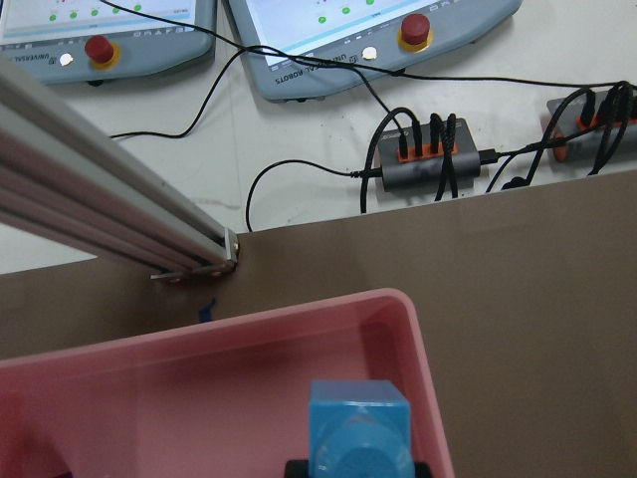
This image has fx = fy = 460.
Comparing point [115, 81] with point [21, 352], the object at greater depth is point [115, 81].
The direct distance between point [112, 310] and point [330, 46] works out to 348mm.
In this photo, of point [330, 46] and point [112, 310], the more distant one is point [330, 46].
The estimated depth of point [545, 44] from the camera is 500mm.
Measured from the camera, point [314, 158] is 506mm away.
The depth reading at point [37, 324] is 381mm.
